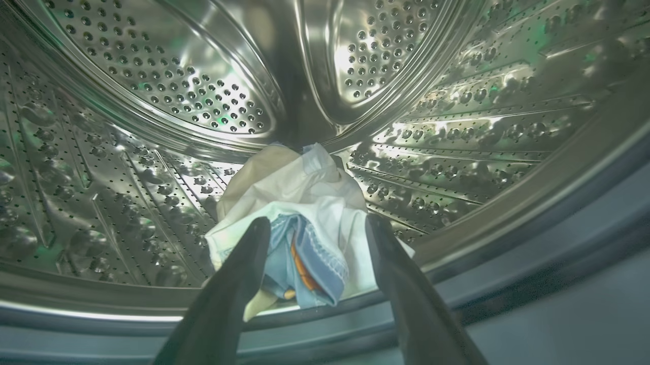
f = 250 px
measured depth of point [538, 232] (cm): 10.0
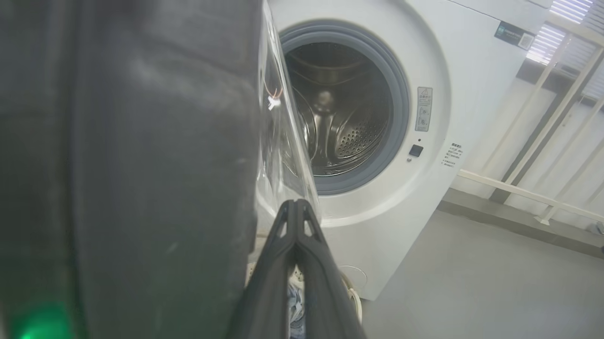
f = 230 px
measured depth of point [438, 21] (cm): 35.6
